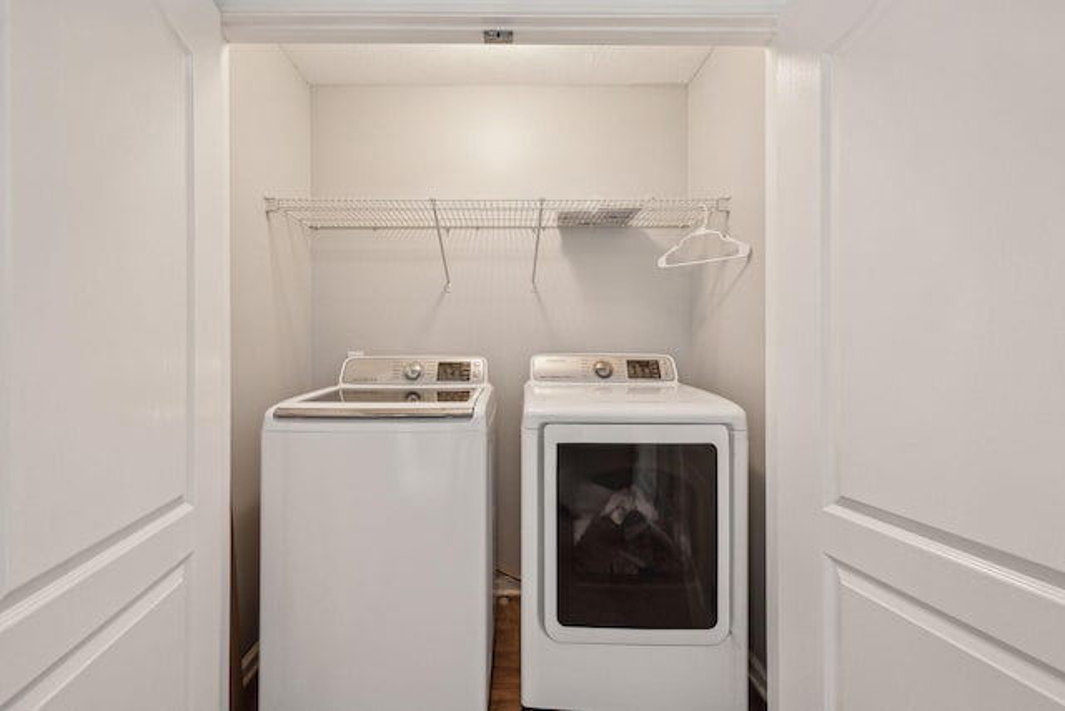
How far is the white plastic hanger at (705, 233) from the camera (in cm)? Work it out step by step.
Endpoints: (709, 208), (657, 267)
Physical span ≈ 30.5 cm
Span in pixels = sqrt((709 - 657)^2 + (267 - 208)^2) = 79 px
Focal length ≈ 520 px
Depth = focal length * physical span / span in pixels = 520 * 30.5 / 79 = 200.8 cm
